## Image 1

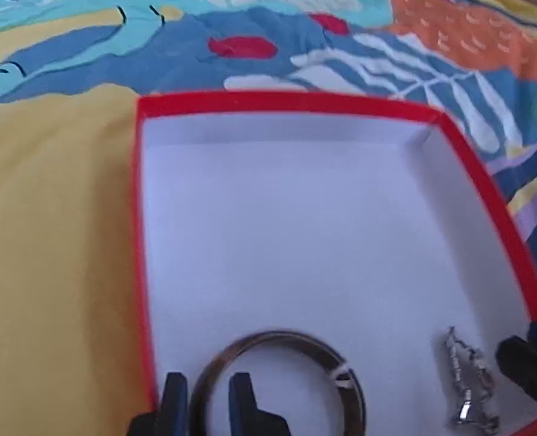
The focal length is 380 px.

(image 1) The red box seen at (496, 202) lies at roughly 8.0 in from the camera.
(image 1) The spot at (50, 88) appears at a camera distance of 9.5 in.
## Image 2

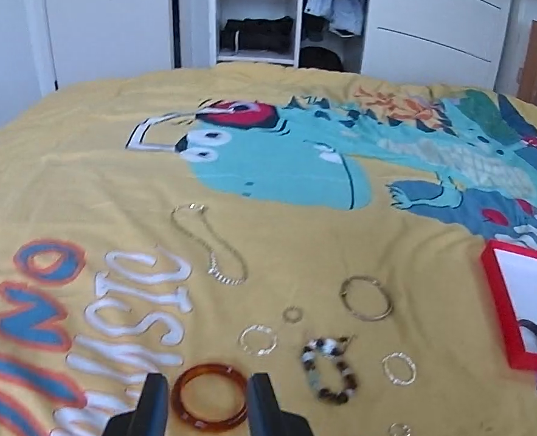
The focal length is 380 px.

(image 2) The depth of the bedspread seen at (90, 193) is 21.8 in.
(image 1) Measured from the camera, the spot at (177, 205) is 7.5 in away.
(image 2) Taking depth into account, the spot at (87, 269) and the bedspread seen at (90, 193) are 7.0 in apart.
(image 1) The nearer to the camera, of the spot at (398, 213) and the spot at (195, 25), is the spot at (398, 213).
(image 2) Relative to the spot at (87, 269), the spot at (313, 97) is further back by 22.1 in.
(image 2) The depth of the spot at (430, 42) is 58.7 in.
